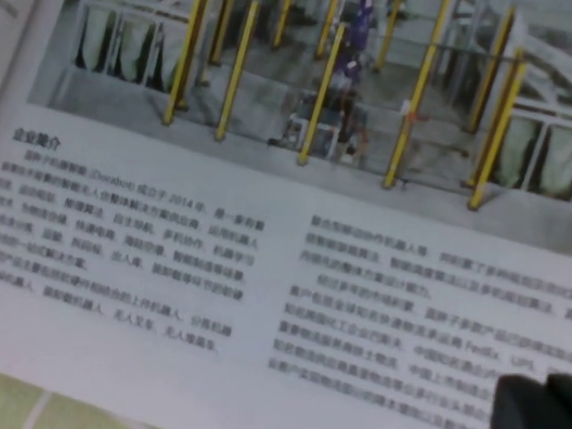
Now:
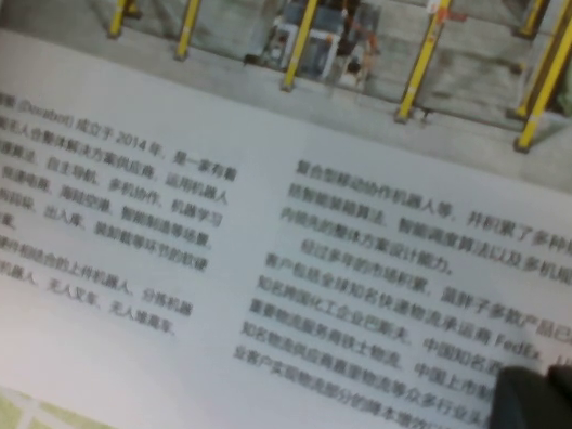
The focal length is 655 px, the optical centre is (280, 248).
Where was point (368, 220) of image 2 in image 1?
[367, 259]
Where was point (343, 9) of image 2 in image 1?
[341, 110]
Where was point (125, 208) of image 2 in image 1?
[176, 252]
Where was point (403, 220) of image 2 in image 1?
[393, 259]
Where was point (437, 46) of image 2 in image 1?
[409, 137]
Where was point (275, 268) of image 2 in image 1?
[298, 296]
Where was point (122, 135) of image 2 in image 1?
[174, 197]
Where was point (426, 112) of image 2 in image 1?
[404, 182]
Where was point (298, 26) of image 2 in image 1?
[308, 120]
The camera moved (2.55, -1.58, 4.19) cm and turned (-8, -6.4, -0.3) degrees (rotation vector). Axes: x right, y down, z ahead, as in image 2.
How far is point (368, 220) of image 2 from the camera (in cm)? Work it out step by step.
Match in image 1: (367, 259)
Lens distortion: small
Without the rotation = (367, 259) rotated by (8, 6.4, 0.3) degrees = (444, 167)
Disparity in x = 444 - 368 = 76 px
Pixels from centre = 444 - 280 = 164 px
Depth = (focal length · move right - pixels from centre · move ahead) / disparity = (655 · 2.55 - 164 · 4.19) / 76 = (1670.25 - 687.16) / 76 = 983.09 / 76 = 12.9 cm
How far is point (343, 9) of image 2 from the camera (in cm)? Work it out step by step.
Match in image 1: (341, 110)
Lens distortion: small
Without the rotation = (341, 110) rotated by (8, 6.4, 0.3) degrees = (421, 8)
Disparity in x = 421 - 343 = 78 px
Pixels from centre = 421 - 280 = 141 px
Depth = (focal length · move right - pixels from centre · move ahead) / disparity = (655 · 2.55 - 141 · 4.19) / 78 = (1670.25 - 590.79) / 78 = 1079.46 / 78 = 13.8 cm
